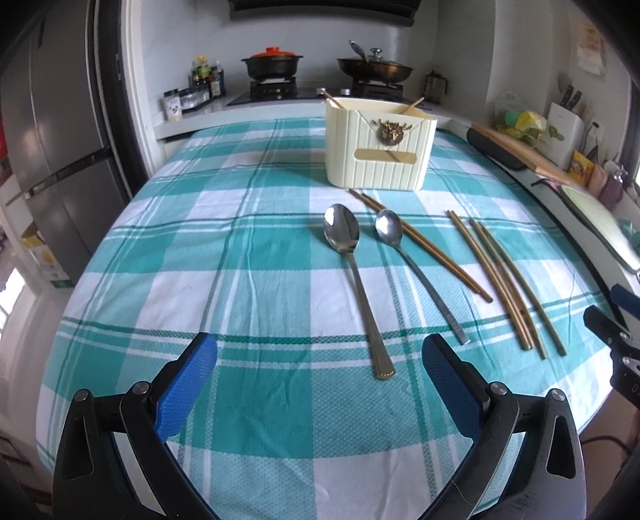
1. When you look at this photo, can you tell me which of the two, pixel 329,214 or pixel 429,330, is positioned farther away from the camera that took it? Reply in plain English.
That would be pixel 329,214.
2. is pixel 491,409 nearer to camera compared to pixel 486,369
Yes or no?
Yes
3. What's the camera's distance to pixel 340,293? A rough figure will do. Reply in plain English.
23 cm, roughly.
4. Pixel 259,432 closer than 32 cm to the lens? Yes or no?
Yes
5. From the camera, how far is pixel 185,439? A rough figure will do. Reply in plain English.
I'd say 13 cm.
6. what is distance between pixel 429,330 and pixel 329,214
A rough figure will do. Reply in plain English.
Somewhere around 17 cm.
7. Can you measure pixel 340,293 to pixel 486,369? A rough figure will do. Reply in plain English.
They're about 16 cm apart.
